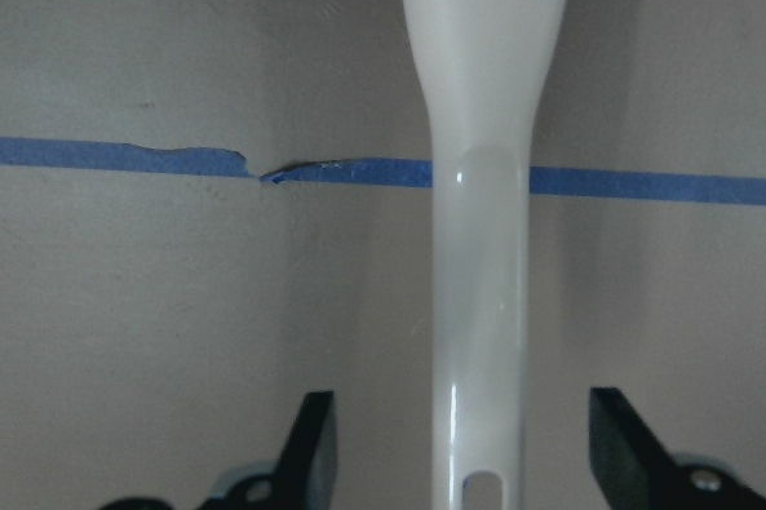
to get to the white brush near (485, 147), which way does the gripper go and how far on each axis
I need it in cm. Just the number. Positive means right and up and forward. (0.8, 7.2, 2.1)
